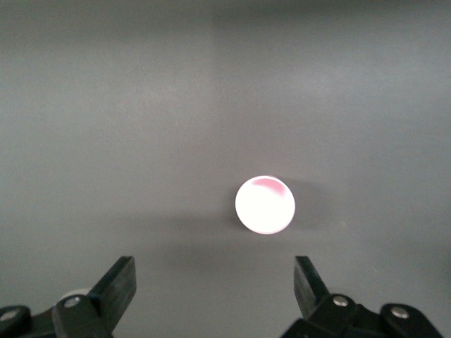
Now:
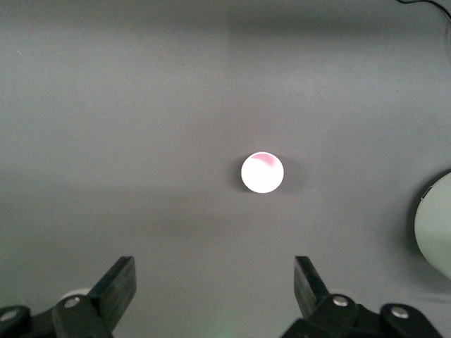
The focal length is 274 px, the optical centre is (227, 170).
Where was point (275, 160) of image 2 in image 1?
[282, 187]
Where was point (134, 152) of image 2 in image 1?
[111, 185]
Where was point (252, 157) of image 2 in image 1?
[251, 183]
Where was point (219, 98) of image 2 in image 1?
[207, 110]
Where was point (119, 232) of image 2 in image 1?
hidden
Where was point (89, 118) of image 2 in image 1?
[58, 148]
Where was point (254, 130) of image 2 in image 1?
[254, 148]
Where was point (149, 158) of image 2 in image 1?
[127, 192]
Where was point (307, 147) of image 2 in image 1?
[328, 165]
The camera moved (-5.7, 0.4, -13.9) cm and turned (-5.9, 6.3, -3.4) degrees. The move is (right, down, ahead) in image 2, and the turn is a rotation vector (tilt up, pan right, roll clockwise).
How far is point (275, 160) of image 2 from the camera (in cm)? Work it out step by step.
In image 1: (282, 187)
Lens distortion: small
Without the rotation = (282, 187) rotated by (5.9, -6.3, 3.4) degrees = (251, 161)
Disparity in x = 251 − 275 = -24 px
Pixels from centre = 251 − 227 = 24 px
Depth = (focal length × move right − pixels from centre × move ahead) / disparity = (274 × (-5.7) − 24 × (-13.9)) / (-24) = (-1561.8 − (-333.6)) / (-24) = -1228.2 / (-24) = 51.2 cm
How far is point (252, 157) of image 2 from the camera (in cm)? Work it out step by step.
In image 1: (251, 183)
Lens distortion: small
Without the rotation = (251, 183) rotated by (5.9, -6.3, 3.4) degrees = (221, 155)
Disparity in x = 221 − 252 = -31 px
Pixels from centre = 221 − 227 = -6 px
Depth = (focal length × move right − pixels from centre × move ahead) / disparity = (274 × (-5.7) − (-6) × (-13.9)) / (-31) = (-1561.8 − 83.4) / (-31) = -1645.2 / (-31) = 53.1 cm
